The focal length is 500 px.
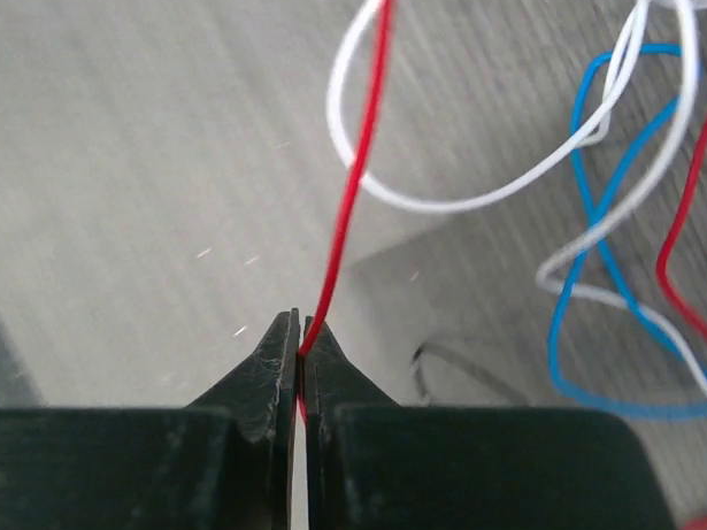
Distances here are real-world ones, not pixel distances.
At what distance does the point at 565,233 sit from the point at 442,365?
0.057 m

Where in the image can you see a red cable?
(344, 212)

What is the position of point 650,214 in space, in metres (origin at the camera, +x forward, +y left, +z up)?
(0.132, -0.075, 0.013)

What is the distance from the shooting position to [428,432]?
34 mm

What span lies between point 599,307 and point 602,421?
11.9cm

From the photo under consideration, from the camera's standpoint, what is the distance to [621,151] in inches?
5.13

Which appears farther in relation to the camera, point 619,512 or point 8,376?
point 8,376

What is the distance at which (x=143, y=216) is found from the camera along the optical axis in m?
0.202

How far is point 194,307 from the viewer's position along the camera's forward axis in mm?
205

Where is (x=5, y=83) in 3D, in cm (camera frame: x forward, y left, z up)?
(21.2, 15.9, 8.3)

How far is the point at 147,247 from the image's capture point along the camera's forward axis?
207 mm

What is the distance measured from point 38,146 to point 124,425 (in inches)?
9.20

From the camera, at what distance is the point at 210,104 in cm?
17.3

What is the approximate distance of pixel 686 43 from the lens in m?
0.119

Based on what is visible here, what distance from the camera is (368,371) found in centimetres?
18.0

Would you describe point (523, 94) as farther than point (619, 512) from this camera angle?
Yes

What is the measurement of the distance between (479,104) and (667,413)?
3.95 inches

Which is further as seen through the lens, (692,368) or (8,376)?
(8,376)
